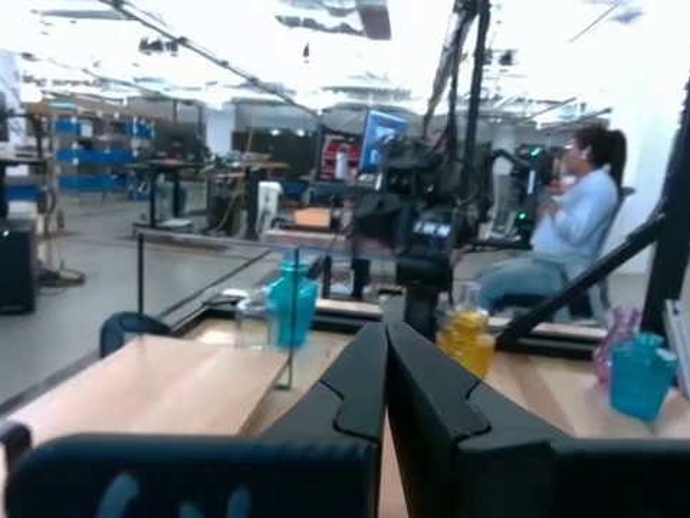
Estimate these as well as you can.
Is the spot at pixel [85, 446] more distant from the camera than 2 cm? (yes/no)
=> Yes
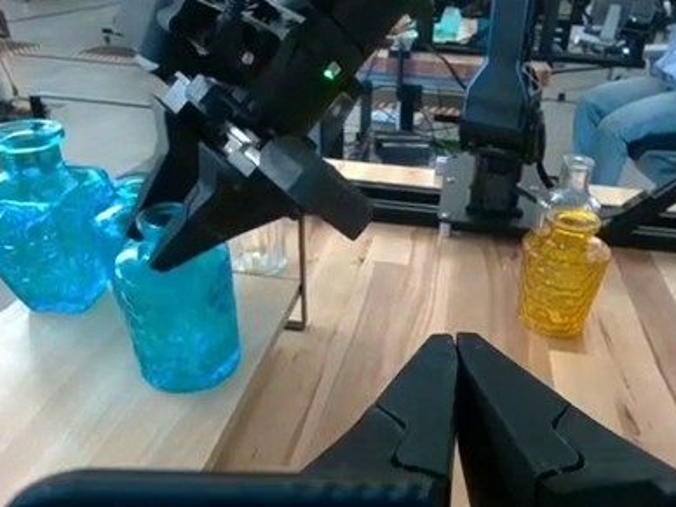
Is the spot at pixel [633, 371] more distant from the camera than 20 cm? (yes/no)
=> Yes
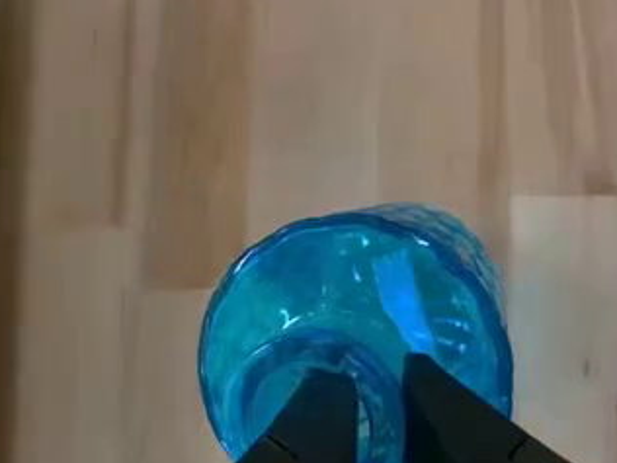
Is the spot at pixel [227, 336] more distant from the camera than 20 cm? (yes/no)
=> No
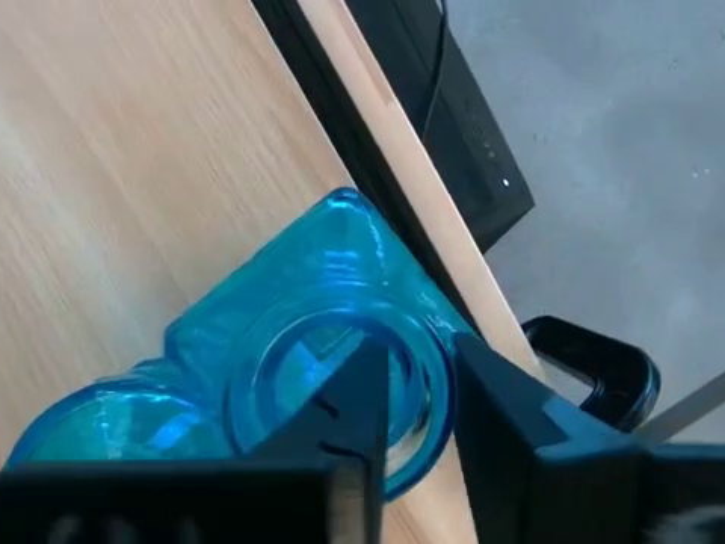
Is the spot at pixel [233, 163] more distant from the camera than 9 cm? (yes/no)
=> Yes
